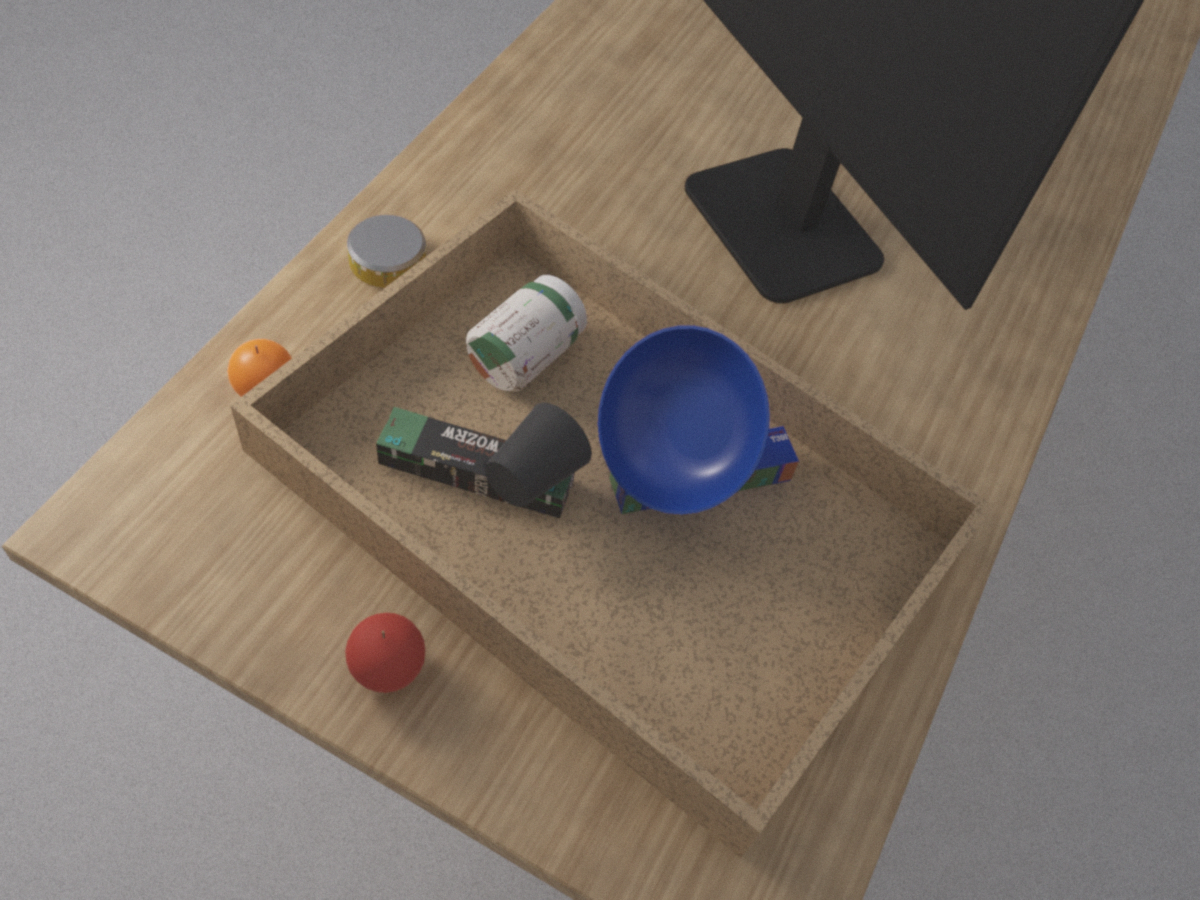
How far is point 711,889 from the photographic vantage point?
933 mm

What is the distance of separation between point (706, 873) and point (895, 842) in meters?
0.853

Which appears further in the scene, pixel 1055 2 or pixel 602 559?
pixel 602 559

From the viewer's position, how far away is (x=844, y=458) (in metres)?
1.162

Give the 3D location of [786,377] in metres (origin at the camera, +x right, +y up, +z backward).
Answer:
(0.186, 0.072, -1.145)

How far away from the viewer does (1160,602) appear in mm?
1963

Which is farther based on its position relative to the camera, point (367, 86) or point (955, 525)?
point (367, 86)

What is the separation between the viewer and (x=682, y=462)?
110.1cm

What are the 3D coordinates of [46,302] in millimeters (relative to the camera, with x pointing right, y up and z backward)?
(-1003, 267, -2075)

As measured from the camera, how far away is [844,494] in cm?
116.0

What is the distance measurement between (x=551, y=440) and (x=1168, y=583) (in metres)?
1.425

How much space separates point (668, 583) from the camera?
1083 mm

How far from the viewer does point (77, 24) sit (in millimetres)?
2504

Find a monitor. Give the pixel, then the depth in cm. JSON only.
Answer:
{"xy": [903, 130], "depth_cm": 111.3}

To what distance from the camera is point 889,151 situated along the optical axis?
1142mm

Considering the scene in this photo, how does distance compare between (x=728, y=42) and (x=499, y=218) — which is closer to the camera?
(x=499, y=218)

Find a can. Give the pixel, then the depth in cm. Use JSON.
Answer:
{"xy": [384, 249], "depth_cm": 123.8}

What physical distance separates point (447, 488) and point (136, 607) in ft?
0.982

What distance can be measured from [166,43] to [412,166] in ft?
4.774
